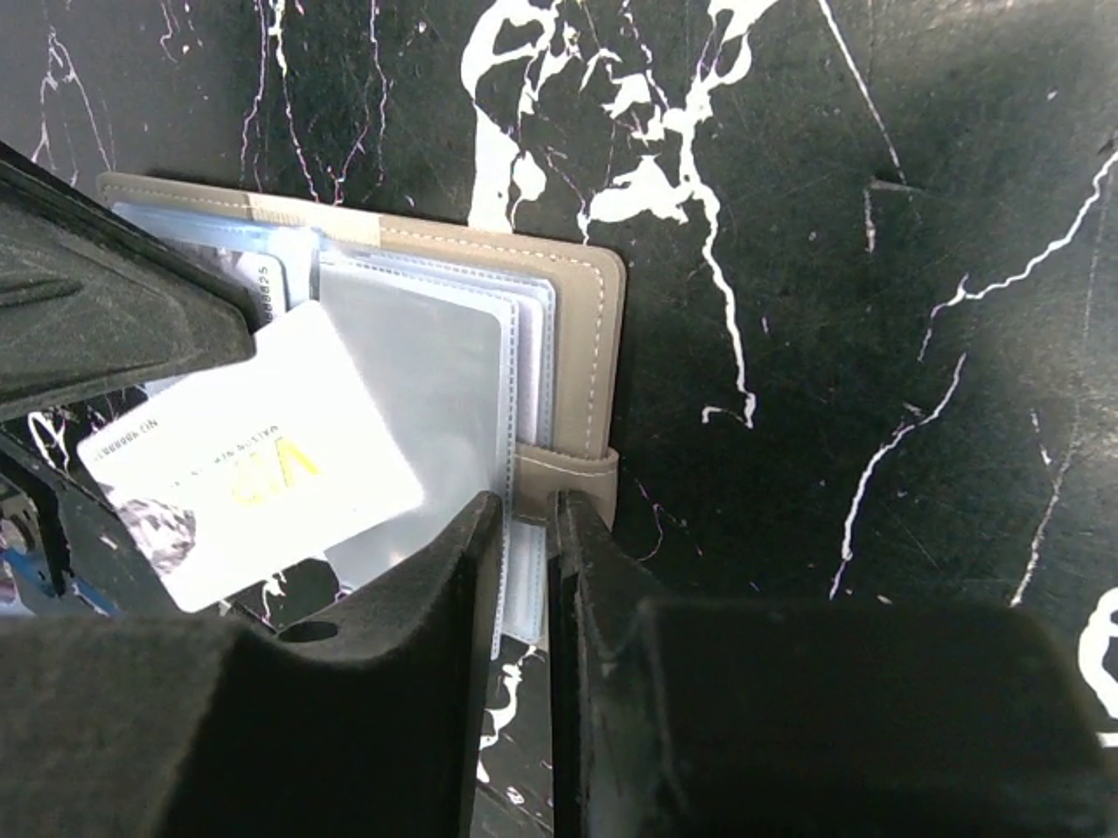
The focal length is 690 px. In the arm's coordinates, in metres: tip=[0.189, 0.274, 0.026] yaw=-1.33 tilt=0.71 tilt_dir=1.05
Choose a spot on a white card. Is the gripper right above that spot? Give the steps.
White card: pixel (257, 463)
Spot straight below the gripper: (528, 498)
Error right in the image ≈ -0.081 m
Error up in the image ≈ -0.009 m, ignoring height (the point only appears above the landing spot because of the viewpoint)
Image right, in the arm's axes = (cos(yaw), sin(yaw)) = (cos(-1.33), sin(-1.33)) = (0.238, -0.971)
Image up, in the arm's axes = (-sin(yaw), cos(yaw)) = (0.971, 0.238)
Move = error right × image right + error up × image up = -0.081 × (0.238, -0.971) + (-0.009) × (0.971, 0.238) = (-0.028, 0.077) m
Goal = tip + move = (0.189, 0.274) + (-0.028, 0.077) = (0.161, 0.351) m
Length of the move = √((-0.028)² + 0.077²) = 0.082 m
Lined up (within 0.02 m)? 0.082 ≥ 0.02, so no
